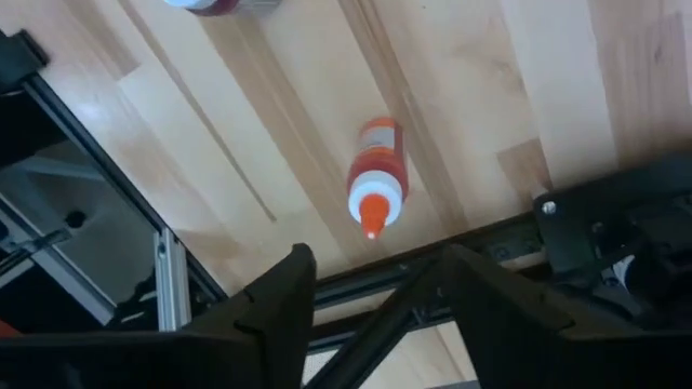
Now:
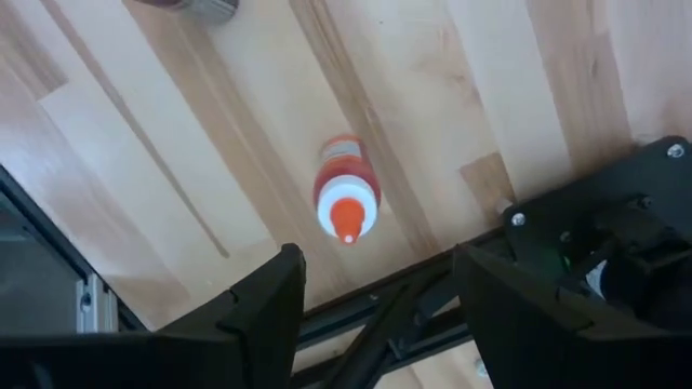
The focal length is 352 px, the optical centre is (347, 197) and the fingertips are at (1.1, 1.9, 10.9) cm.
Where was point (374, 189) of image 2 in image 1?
[402, 184]
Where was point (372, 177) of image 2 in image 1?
[401, 170]
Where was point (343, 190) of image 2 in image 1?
[371, 187]
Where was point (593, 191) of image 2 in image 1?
[636, 184]
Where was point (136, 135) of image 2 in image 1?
[197, 113]
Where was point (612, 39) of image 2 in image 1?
[683, 21]
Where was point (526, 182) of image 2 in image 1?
[564, 169]
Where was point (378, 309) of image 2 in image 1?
[406, 279]
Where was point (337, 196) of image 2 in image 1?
[366, 191]
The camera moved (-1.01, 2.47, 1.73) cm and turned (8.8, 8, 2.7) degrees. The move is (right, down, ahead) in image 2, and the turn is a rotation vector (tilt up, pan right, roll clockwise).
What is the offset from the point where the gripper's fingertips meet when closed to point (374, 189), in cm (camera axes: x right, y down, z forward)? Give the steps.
Match in image 1: (402, 184)
Lens distortion: small
Corrected for the turn = (402, 184) rotated by (-8.8, -8, -2.7) degrees = (353, 237)
Parallax in y = 237 − 189 = 48 px
Pixels from centre = 237 − 197 = 40 px
Depth = (focal length × move down − pixels from centre × move ahead) / parallax = (352 × 2.47 − 40 × 1.73) / 48 = (869.44 − 69.2) / 48 = 800.24 / 48 = 16.7 cm
Right of the camera = (x − centre x) × depth / focal length = (374 − 347) × 16.7 / 352 = 1.3 cm
Down from the camera = (y − centre y) × depth / focal length = (189 − 197) × 16.7 / 352 = -0.4 cm
Offset = (right, down, depth) − fingertips = (1.3, -0.4, 16.7) − (1.1, 1.9, 10.9) = (0.2, -2.3, 5.8) cm
If I closed now, would that point be between the fingertips? no
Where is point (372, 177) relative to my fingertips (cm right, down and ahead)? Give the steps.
Match in image 1: (401, 170)
Lens distortion: small
Corrected for the turn = (401, 170) rotated by (-8.8, -8, -2.7) degrees = (351, 223)
Parallax in y = 223 − 177 = 46 px
Pixels from centre = 223 − 197 = 26 px
Depth = (focal length × move down − pixels from centre × move ahead) / parallax = (352 × 2.47 − 26 × 1.73) / 46 = (869.44 − 44.98) / 46 = 824.46 / 46 = 17.9 cm
Right of the camera = (x − centre x) × depth / focal length = (372 − 347) × 17.9 / 352 = 1.3 cm
Down from the camera = (y − centre y) × depth / focal length = (177 − 197) × 17.9 / 352 = -1.0 cm
Offset = (right, down, depth) − fingertips = (1.3, -1.0, 17.9) − (1.1, 1.9, 10.9) = (0.2, -2.9, 7.0) cm
If I closed now, would that point be between the fingertips? no
